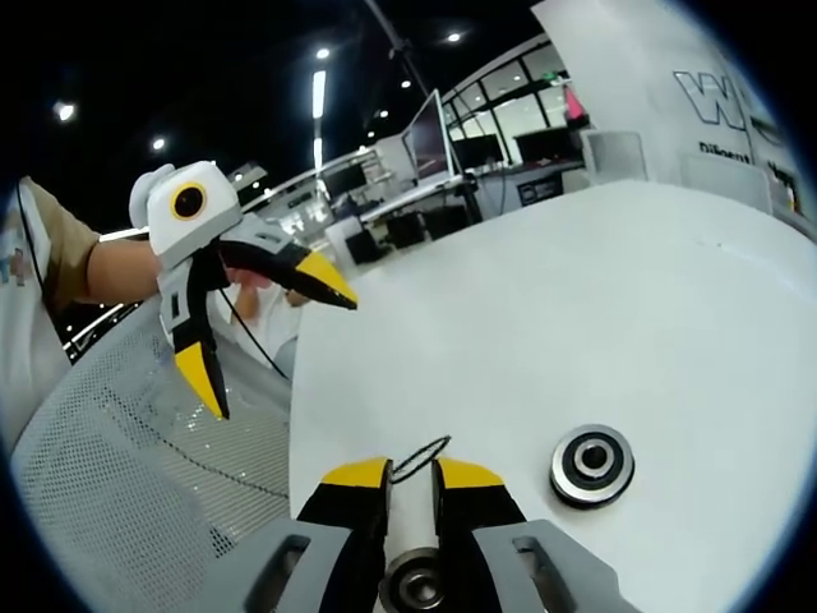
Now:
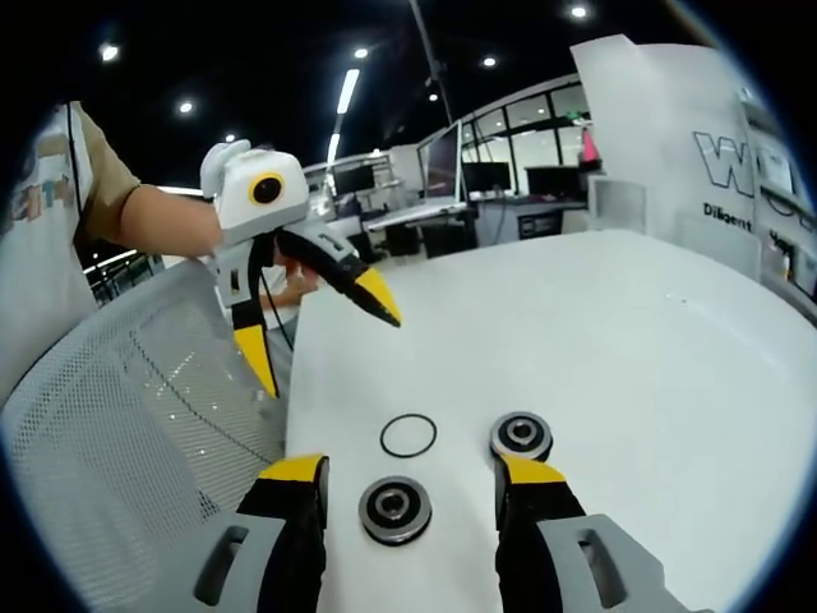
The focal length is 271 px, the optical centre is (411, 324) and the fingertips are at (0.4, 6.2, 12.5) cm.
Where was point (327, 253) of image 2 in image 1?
[265, 249]
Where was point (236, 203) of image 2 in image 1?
[162, 225]
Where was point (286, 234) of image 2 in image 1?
[226, 244]
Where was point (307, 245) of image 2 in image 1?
[244, 248]
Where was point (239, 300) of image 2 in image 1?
[179, 322]
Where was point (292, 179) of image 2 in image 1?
[212, 183]
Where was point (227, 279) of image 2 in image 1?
[169, 304]
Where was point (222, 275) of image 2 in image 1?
[165, 301]
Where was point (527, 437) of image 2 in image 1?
[602, 467]
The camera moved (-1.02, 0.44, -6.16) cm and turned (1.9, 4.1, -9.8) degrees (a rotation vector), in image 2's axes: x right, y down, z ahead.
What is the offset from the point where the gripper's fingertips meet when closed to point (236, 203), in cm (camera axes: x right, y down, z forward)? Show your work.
In image 1: (162, 225)
Lens distortion: too large to triangulate
Estimated depth ~ 14.7 cm
Right of the camera ~ -12.3 cm
Down from the camera ~ -8.5 cm
From the fingertips = (right, down, depth) - fingertips = (-12.3, -8.5, 14.7) - (0.4, 6.2, 12.5) = (-12.7, -14.7, 2.2) cm
Would closing now pinch that exact spot? no
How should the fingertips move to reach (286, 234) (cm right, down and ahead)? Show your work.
In image 1: (226, 244)
Lens distortion: too large to triangulate
Estimated depth ~ 19.8 cm
Right of the camera ~ -10.4 cm
Down from the camera ~ -7.4 cm
From the fingertips = (right, down, depth) - fingertips = (-10.4, -7.4, 19.8) - (0.4, 6.2, 12.5) = (-10.8, -13.6, 7.3) cm
Would closing now pinch that exact spot? no
